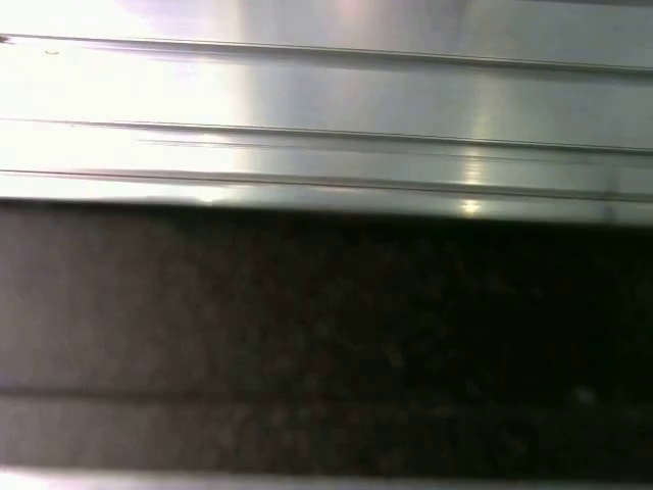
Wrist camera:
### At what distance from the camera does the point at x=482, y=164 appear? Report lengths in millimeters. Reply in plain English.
Depth: 205 mm.

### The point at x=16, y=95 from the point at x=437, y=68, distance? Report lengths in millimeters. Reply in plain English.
It comes to 203 mm.

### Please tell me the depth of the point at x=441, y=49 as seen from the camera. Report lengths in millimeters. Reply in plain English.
Maybe 194 mm.

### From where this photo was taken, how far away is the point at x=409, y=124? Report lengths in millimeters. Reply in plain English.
Its depth is about 199 mm.

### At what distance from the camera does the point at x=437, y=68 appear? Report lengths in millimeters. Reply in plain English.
195 mm, roughly.

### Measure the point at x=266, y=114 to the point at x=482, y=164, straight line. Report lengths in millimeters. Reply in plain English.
Straight line: 111 mm.

